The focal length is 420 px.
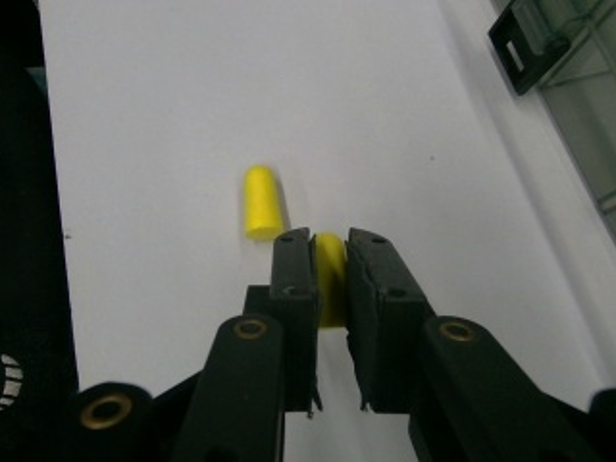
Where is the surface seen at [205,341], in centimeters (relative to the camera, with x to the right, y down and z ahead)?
(-3.3, 3.5, 13.2)

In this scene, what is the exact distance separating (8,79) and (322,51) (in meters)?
0.165

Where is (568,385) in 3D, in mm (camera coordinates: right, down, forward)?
(77, 46, 128)

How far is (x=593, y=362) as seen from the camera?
0.130 meters

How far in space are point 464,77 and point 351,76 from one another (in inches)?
1.66

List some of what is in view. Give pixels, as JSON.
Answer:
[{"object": "small yellow foam cylinder", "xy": [328, 276]}]

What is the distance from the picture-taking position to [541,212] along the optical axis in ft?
0.471

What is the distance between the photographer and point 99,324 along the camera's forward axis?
0.436ft

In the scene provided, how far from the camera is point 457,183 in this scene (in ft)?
0.481

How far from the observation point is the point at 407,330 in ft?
0.239

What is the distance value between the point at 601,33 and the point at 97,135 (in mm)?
165

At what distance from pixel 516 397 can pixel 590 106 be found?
11.3cm

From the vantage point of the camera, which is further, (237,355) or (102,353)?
(102,353)

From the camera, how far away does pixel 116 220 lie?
143mm

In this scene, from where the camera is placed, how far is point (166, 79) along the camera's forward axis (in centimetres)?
16.0

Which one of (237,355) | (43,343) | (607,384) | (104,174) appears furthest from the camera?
(43,343)

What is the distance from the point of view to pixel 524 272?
138mm

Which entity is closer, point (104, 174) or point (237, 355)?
point (237, 355)
